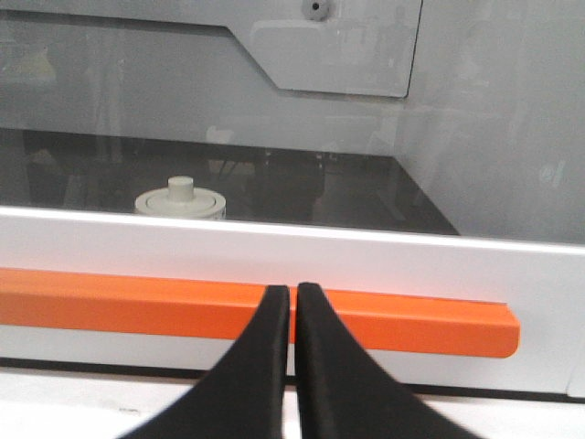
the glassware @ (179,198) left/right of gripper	left
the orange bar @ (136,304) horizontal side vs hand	left
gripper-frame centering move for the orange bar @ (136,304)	8.8cm to the left; 7.0cm down
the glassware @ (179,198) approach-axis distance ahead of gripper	27.1cm
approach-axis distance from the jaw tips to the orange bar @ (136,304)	11.4cm
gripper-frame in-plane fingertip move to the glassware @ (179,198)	9.9cm to the left; 6.6cm down
